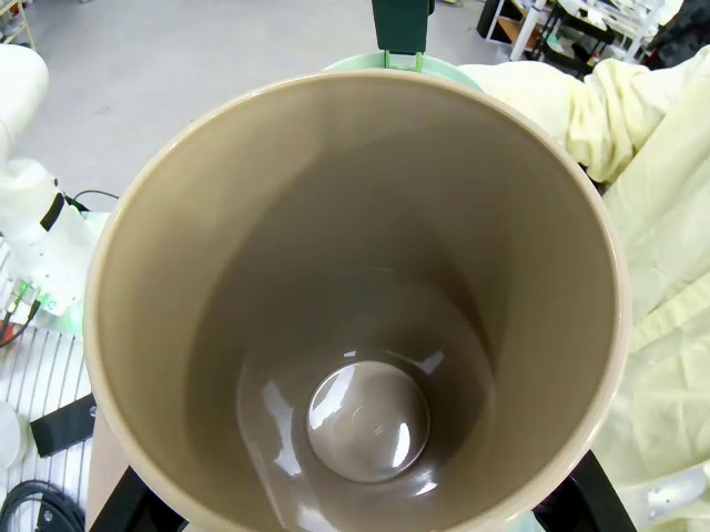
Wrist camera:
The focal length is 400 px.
Relative to pixel 655,53, how far back does pixel 209,50 sit in meters? No need to be exact.

0.8 m

Work out which of pixel 503,256 and pixel 79,116 is closer to the camera.

Pixel 503,256

how far past pixel 652,62 is pixel 83,134, depth-wise
In meters, please. No need to be exact.

0.3 m

